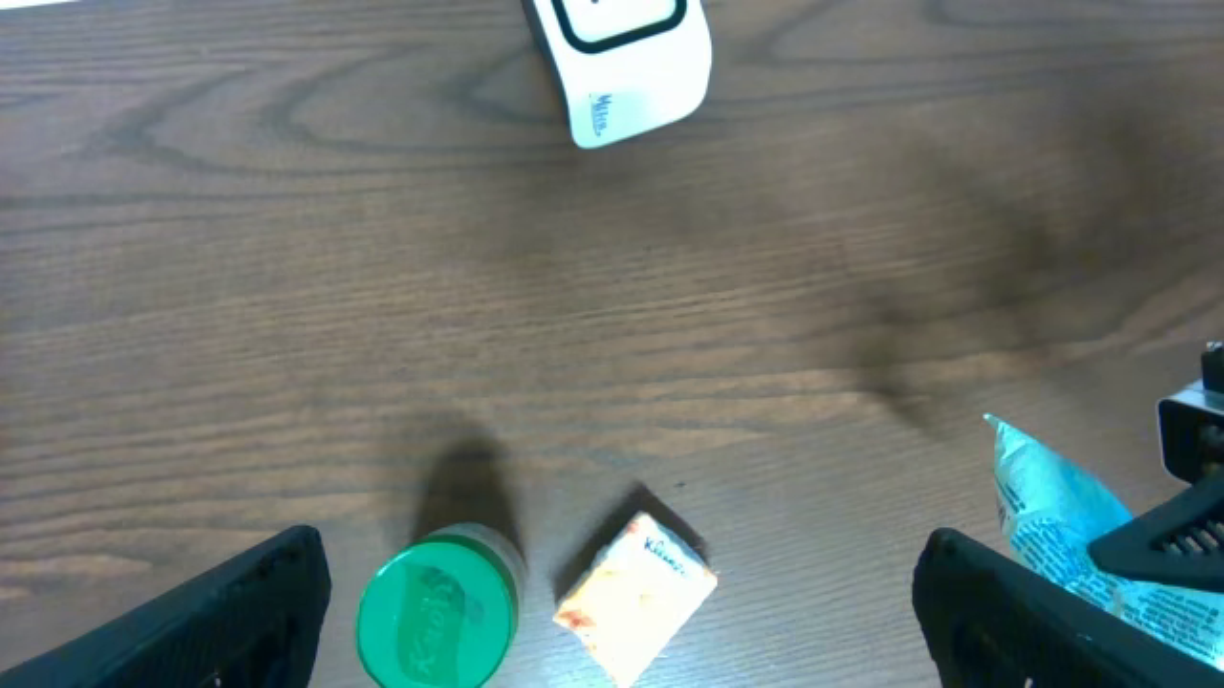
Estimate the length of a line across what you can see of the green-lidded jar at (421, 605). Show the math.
Actual size ≈ 6.5 cm
Edge pixels: (360, 605), (519, 605)
Size in the image = 519 - 360 = 159 px
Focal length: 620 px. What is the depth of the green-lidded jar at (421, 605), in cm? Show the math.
Distance = focal length * actual size / size in the image = 620 * 6.5 / 159 = 25.3 cm
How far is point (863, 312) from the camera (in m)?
0.384
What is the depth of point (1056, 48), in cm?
43.0
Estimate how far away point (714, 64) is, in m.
0.409
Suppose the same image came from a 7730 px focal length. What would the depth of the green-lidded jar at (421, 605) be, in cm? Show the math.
Distance = focal length * actual size / size in the image = 7730 * 6.5 / 159 = 316.0 cm
